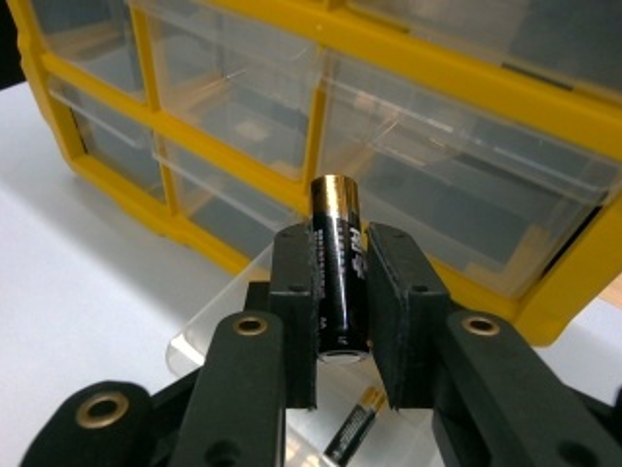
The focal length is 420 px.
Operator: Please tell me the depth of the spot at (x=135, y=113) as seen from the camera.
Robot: The camera is 10.9in from the spot at (x=135, y=113).
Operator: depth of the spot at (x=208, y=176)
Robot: About 10.4in.
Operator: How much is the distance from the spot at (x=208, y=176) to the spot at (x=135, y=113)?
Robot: Roughly 2.7in in a straight line.
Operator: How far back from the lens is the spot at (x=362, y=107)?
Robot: 6.7in or so.
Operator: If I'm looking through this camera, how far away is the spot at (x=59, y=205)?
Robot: That's 14.6in.
